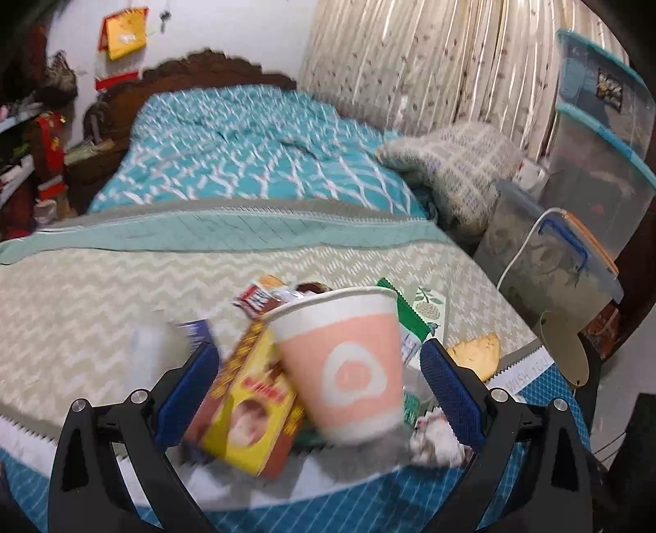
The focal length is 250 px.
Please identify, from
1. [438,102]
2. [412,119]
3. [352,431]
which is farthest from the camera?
[412,119]

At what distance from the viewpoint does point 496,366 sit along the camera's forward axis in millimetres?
254

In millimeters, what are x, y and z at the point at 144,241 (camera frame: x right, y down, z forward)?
(-296, -57, 342)

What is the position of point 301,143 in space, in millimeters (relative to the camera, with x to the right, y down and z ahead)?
(-89, -556, 953)

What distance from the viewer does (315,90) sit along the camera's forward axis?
70.05 inches

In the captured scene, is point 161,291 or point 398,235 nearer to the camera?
point 161,291

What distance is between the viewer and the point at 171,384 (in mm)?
70

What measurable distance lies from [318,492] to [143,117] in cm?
196.0

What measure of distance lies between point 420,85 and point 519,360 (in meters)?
1.50

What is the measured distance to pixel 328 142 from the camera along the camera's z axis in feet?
3.41

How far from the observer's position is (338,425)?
0.13 meters

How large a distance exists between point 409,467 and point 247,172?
775 millimetres

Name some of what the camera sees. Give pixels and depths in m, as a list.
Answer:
- yellow box (250,410): 0.137 m
- pink paper cup (349,361): 0.136 m

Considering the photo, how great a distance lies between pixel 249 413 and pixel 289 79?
96.80 inches

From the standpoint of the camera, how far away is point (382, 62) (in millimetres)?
1158

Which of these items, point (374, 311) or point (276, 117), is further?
point (276, 117)

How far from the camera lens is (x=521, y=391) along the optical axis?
24.9 cm

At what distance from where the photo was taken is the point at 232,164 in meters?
0.73
